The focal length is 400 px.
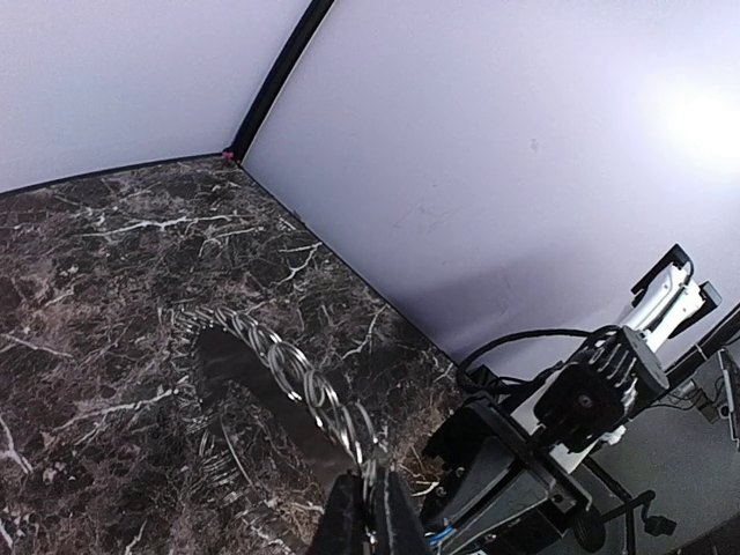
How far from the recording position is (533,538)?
0.18 m

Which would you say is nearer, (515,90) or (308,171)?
(515,90)

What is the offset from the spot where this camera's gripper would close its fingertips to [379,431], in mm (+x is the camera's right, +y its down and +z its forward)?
(24, 154, 423)

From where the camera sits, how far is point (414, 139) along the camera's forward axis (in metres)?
0.71

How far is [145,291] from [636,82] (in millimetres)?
816

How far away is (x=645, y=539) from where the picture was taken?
0.65m

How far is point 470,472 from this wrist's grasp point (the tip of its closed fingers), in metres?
0.10

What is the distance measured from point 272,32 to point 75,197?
47.5cm

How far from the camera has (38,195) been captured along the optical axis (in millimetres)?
432

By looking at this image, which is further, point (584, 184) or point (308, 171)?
point (308, 171)

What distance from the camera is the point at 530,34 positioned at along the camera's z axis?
551 mm

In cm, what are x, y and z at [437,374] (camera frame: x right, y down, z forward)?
(13.7, 16.8, 68.1)

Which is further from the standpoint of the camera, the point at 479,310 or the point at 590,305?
the point at 479,310

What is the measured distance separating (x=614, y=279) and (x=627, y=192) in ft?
0.52

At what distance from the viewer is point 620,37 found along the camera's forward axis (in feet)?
1.58

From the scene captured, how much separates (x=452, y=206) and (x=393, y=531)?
69.8 cm

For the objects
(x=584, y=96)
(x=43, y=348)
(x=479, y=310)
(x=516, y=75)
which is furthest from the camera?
(x=479, y=310)

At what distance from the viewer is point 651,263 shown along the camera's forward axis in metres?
0.58

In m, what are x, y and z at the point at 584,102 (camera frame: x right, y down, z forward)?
(0.379, -0.299, 0.552)

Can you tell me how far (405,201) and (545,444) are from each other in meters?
0.62

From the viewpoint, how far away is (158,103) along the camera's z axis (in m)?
0.58

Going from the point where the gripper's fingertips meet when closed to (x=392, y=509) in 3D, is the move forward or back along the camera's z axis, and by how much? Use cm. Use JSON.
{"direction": "back", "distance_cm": 2.0}

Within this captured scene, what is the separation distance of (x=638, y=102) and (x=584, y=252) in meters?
0.29

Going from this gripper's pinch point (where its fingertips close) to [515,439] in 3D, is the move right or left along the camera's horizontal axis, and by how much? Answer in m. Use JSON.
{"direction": "right", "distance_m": 0.082}

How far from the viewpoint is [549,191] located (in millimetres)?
630

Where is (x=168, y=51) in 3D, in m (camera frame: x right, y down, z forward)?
(-0.305, -0.362, 0.507)

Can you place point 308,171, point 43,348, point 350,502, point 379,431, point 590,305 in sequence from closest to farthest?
point 350,502 → point 43,348 → point 379,431 → point 590,305 → point 308,171
